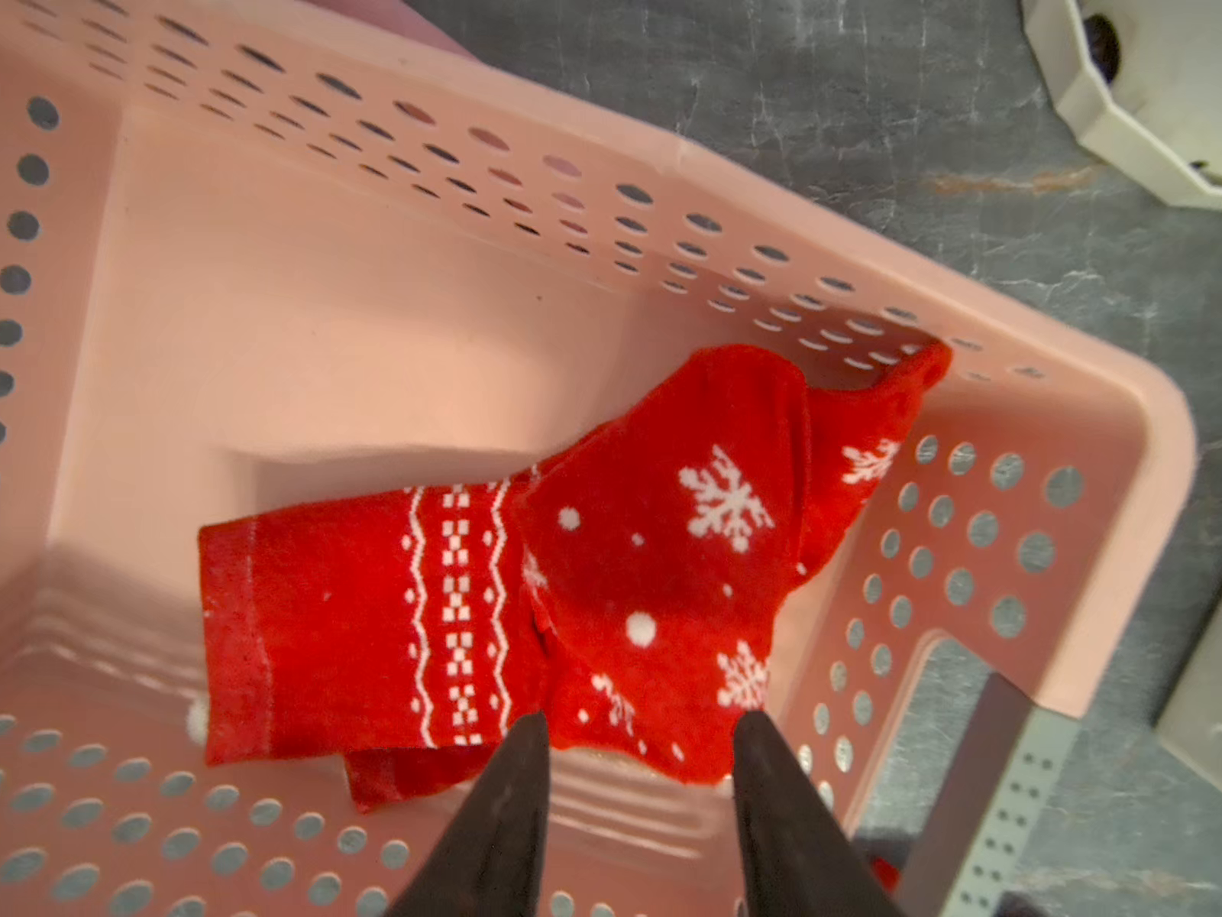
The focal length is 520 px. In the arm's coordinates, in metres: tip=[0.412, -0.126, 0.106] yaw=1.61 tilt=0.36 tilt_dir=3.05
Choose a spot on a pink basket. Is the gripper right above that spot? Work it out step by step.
Pink basket: at (1129, 509)
Where the gripper would land: (625, 658)
Gap right in the image ≈ 0.098 m
Gap up in the image ≈ 0.038 m
Image right, in the arm's axes = (cos(yaw), sin(yaw)) = (cos(1.61), sin(1.61)) = (-0.039, 0.999)
Image up, in the arm's axes = (-sin(yaw), cos(yaw)) = (-0.999, -0.039)
Move = gap right · image right + gap up · image up = 0.098 · (-0.039, 0.999) + 0.038 · (-0.999, -0.039) = (-0.042, 0.096) m
Target = tip + move = (0.412, -0.126) + (-0.042, 0.096) = (0.370, -0.030) m
Length of the move = √((-0.042)² + 0.096²) = 0.105 m
Lined up (within 0.02 m)? 0.105 ≥ 0.02, so no
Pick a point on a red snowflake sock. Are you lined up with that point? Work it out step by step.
Red snowflake sock: at (606, 571)
Where the gripper would land: (625, 658)
Gap right in the image ≈ -0.004 m
Gap up in the image ≈ 0.018 m
Image right, in the arm's axes = (cos(yaw), sin(yaw)) = (cos(1.61), sin(1.61)) = (-0.039, 0.999)
Image up, in the arm's axes = (-sin(yaw), cos(yaw)) = (-0.999, -0.039)
Move = gap right · image right + gap up · image up = -0.004 · (-0.039, 0.999) + 0.018 · (-0.999, -0.039) = (-0.018, -0.005) m
Target = tip + move = (0.412, -0.126) + (-0.018, -0.005) = (0.394, -0.131) m
Length of the move = √((-0.018)² + (-0.005)²) = 0.019 m
Lined up (within 0.02 m)? 0.019 < 0.02, so yes
